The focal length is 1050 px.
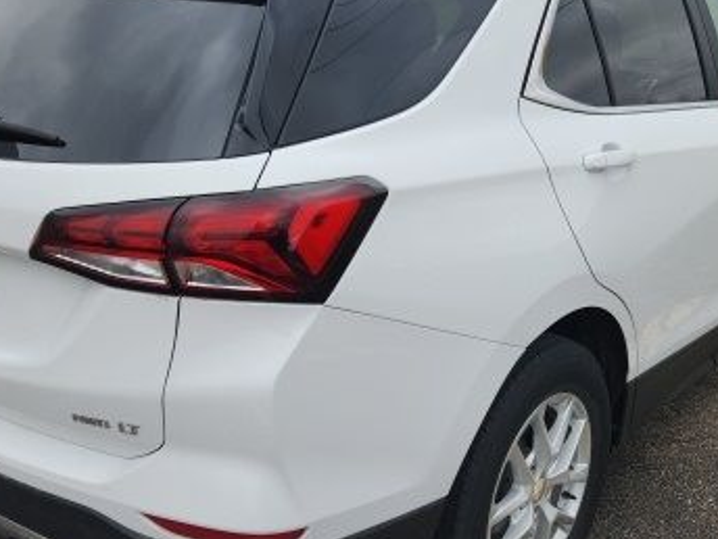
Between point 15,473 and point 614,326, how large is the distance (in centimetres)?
148

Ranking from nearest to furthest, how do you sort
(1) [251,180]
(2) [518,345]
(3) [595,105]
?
(1) [251,180]
(2) [518,345]
(3) [595,105]

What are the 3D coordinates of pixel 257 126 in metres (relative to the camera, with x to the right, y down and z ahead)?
(-0.18, -0.26, 1.90)

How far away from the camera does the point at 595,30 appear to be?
274cm

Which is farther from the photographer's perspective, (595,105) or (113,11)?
(595,105)

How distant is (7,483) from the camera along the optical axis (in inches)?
83.5

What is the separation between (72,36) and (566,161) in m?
1.12

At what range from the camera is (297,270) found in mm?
1856

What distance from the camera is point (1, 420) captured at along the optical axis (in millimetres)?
2158

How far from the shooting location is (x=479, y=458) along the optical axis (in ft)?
7.37

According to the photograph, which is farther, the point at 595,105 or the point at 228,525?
the point at 595,105

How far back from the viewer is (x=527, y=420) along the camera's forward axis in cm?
236

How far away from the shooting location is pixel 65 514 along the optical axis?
6.68 feet

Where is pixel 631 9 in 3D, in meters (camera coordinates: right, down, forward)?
(0.78, -0.74, 2.97)

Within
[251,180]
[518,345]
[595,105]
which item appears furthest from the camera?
[595,105]

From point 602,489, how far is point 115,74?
1.87 m

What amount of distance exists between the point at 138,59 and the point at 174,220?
41 cm

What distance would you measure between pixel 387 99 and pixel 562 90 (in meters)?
0.63

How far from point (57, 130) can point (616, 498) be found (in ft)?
6.98

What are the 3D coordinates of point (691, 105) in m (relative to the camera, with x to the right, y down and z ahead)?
(0.99, -0.49, 3.09)

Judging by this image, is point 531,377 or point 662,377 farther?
point 662,377

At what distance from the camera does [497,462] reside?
89.9 inches

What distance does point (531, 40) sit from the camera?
2427mm
